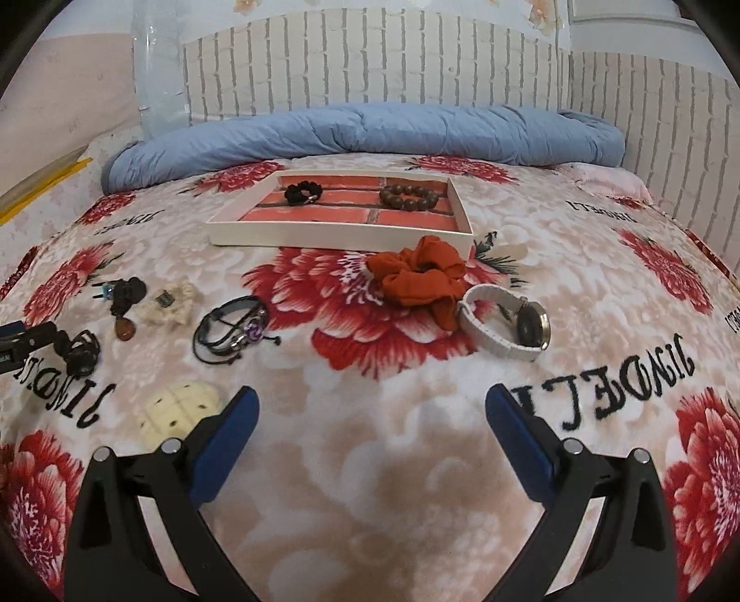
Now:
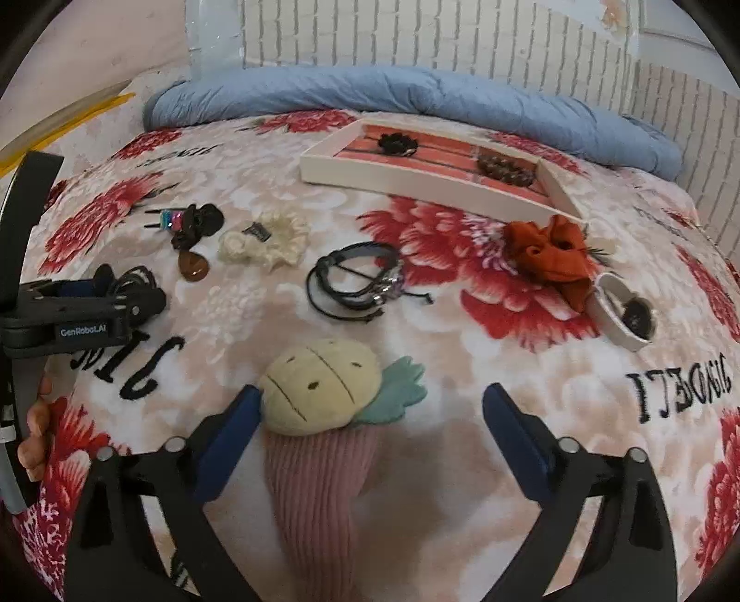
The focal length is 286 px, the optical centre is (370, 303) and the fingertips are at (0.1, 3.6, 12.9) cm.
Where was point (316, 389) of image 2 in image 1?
[174, 427]
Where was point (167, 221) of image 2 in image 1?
[106, 292]
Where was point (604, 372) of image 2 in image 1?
[473, 390]
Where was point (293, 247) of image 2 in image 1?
[182, 310]
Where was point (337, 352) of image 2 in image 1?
[190, 395]
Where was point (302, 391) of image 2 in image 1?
[166, 427]
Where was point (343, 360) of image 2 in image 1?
[193, 403]
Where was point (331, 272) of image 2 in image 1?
[214, 326]
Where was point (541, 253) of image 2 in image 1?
[395, 280]
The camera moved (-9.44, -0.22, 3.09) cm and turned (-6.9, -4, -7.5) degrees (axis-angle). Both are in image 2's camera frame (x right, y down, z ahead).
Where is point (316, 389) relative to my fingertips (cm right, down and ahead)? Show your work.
Same point in image 1: (174, 427)
Lens distortion: too large to triangulate
Depth ≈ 11.1 cm
Right of the camera ≈ -2.2 cm
Down from the camera ≈ 3.5 cm
Offset = (right, down, depth) - fingertips = (-2.2, 3.5, 11.1) - (0.1, 3.6, 12.9) = (-2.3, -0.1, -1.8) cm
Between the fingers? maybe
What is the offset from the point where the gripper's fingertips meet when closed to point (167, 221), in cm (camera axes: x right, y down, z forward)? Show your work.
Same point in image 1: (106, 292)
Lens distortion: too large to triangulate
Depth ≈ 20.3 cm
Right of the camera ≈ -18.5 cm
Down from the camera ≈ -7.5 cm
Offset = (right, down, depth) - fingertips = (-18.5, -7.5, 20.3) - (0.1, 3.6, 12.9) = (-18.6, -11.1, 7.4) cm
Between the fingers? no
